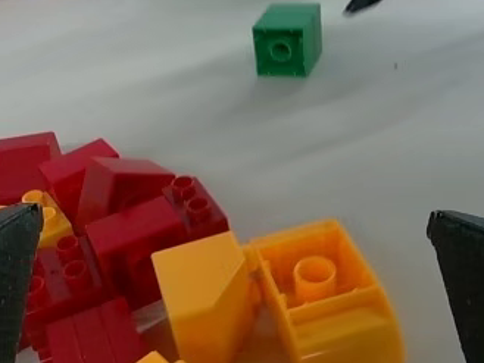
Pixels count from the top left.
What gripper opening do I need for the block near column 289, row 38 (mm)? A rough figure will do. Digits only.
43
